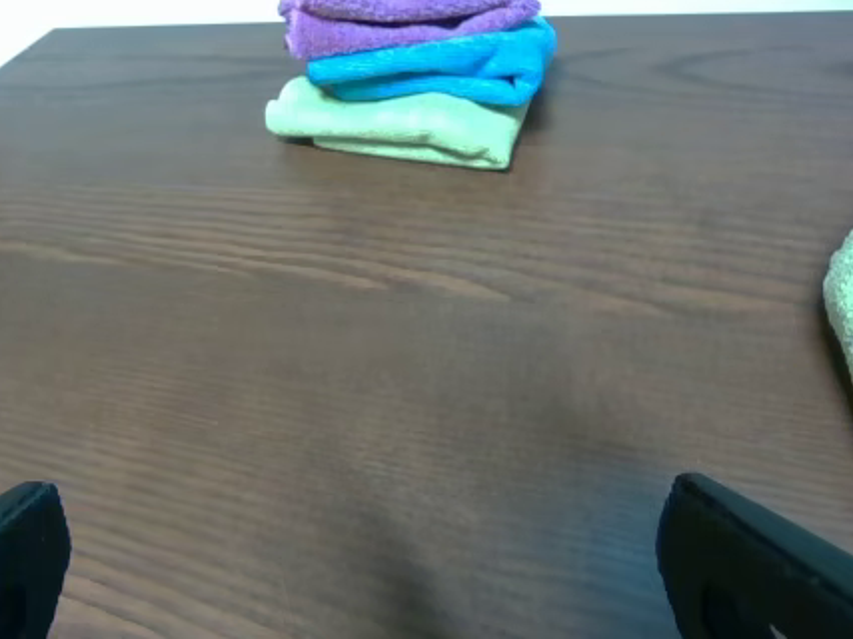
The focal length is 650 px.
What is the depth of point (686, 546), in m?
0.081
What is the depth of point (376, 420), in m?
0.275
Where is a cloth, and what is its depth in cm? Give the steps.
Pixel: (432, 128)
Endpoints: (266, 106), (514, 138)
Apparent span = sqrt((514 - 266)**2 + (138 - 106)**2) = 250 px
True span ~ 16.1 cm
Distance = focal length * true span / apparent span = 650 * 16.1 / 250 = 41.9 cm
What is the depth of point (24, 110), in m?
0.545
